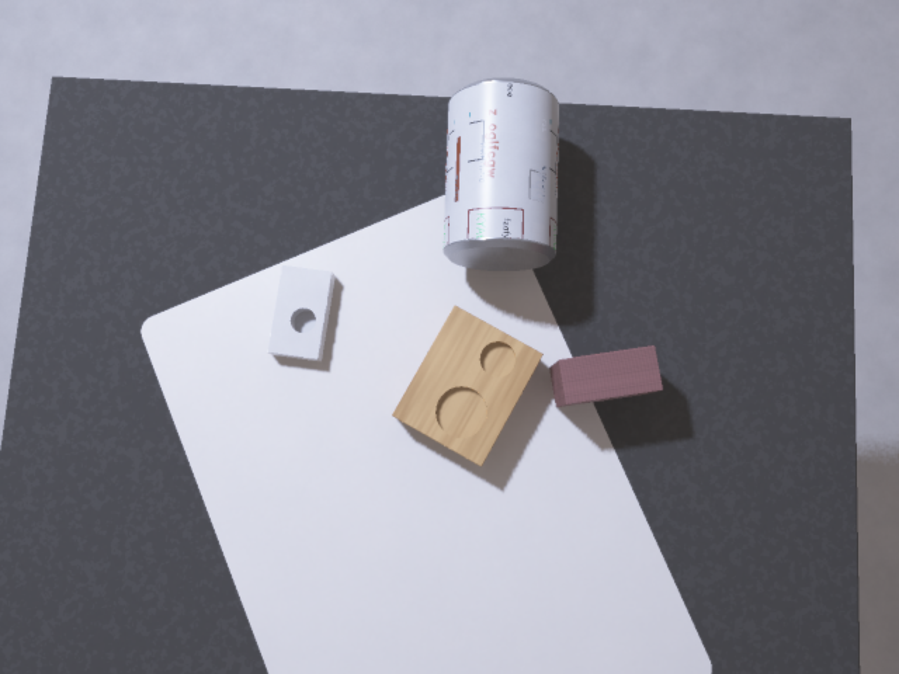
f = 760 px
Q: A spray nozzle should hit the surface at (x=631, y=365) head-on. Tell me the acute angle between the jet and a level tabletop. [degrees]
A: 90
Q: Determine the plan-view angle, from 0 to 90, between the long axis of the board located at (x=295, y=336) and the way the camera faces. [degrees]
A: 10
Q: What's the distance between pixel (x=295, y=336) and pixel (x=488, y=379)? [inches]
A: 5
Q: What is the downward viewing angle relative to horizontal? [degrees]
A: 82
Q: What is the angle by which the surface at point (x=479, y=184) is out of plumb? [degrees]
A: 66
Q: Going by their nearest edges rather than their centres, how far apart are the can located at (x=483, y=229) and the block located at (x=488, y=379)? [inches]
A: 1
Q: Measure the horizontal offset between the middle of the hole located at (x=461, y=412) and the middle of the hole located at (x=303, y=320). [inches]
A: 5
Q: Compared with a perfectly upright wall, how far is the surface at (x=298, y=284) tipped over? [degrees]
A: 90
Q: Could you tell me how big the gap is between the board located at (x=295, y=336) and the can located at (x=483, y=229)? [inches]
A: 3
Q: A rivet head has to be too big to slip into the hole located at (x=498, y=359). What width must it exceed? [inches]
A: 1
